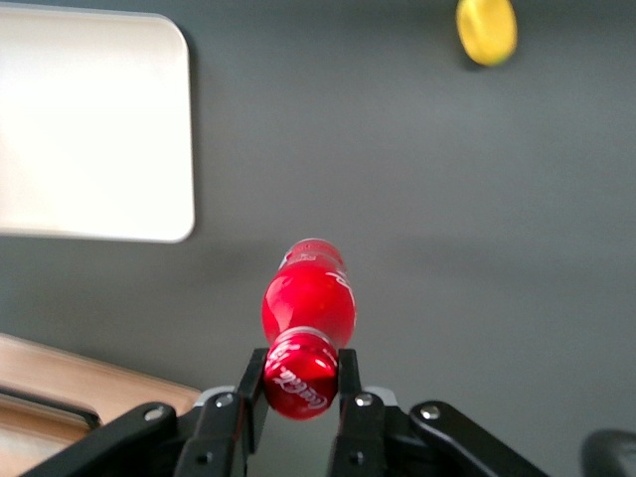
Input: Tell me if pixel x=194, y=287 is nearer to the camera than 100 cm. (yes/no)
Output: yes
Input: Could you check which is nearer to the camera, pixel x=425, y=438 or pixel x=367, y=49? Tell me briefly.
Output: Pixel x=425, y=438, it seems.
Input: How far back from the lens is pixel x=206, y=283? Tell me briefly.
Output: Close to 52.8 cm.
Input: Please tell me the depth of pixel x=84, y=195 as seen from the camera. Tell me briefly.
Output: About 49.3 cm.
Input: How long would a straight line from pixel x=393, y=267 to pixel x=194, y=287 be? Tell me briefly.
Output: 27.6 cm
Input: Give the depth of pixel x=393, y=267 relative to the camera. Tell me briefly.
Output: Somewhere near 52.7 cm.
